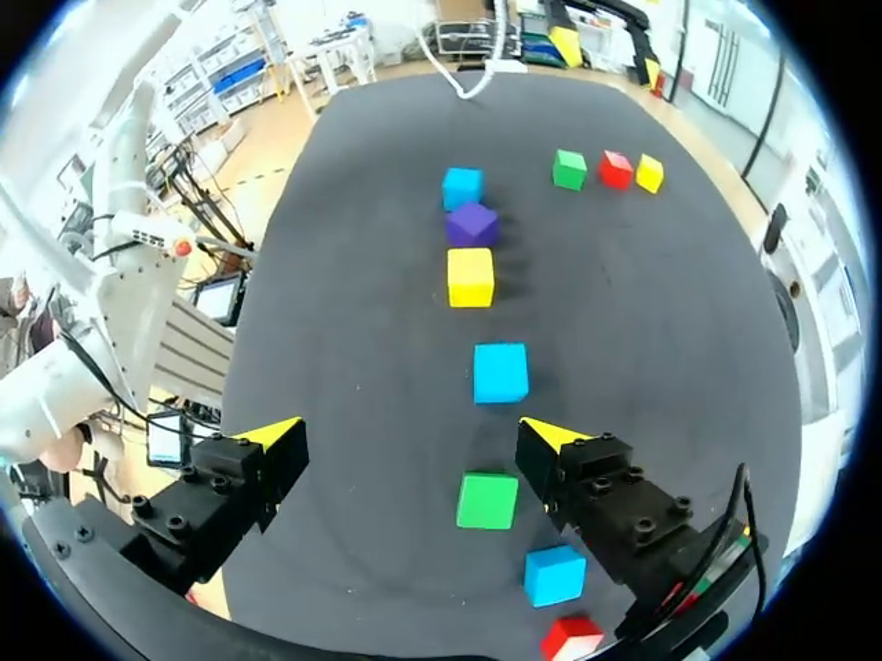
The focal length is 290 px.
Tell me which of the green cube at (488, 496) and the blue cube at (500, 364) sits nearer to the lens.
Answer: green cube
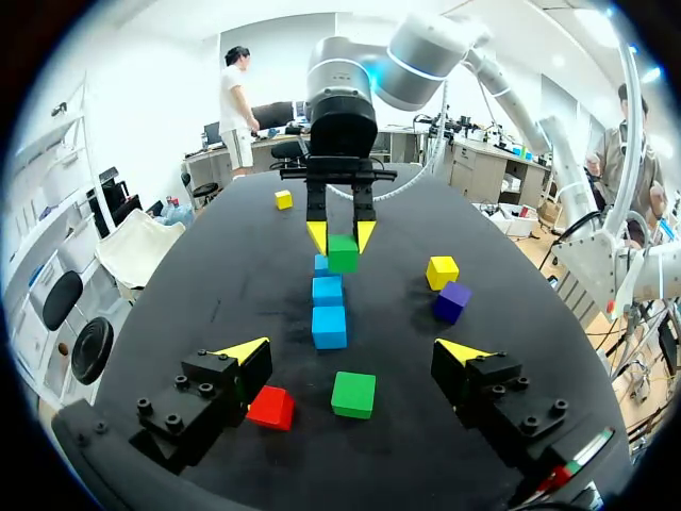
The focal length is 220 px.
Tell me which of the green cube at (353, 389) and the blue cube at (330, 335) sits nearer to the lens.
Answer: green cube
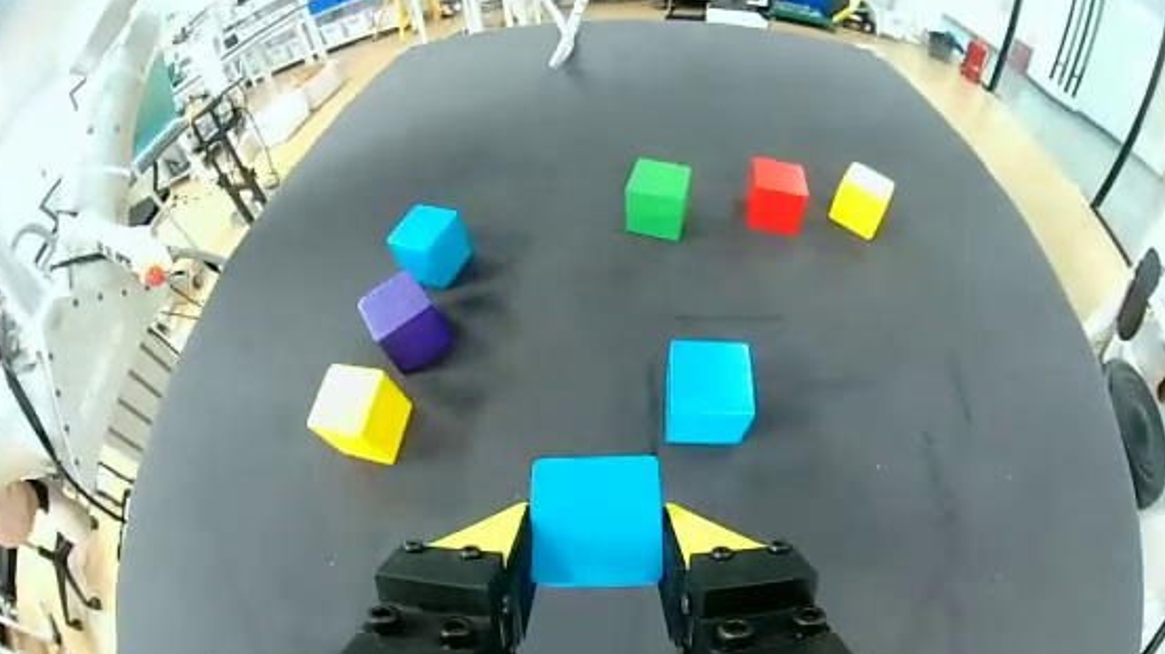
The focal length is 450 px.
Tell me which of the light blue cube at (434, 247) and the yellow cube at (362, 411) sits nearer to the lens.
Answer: yellow cube
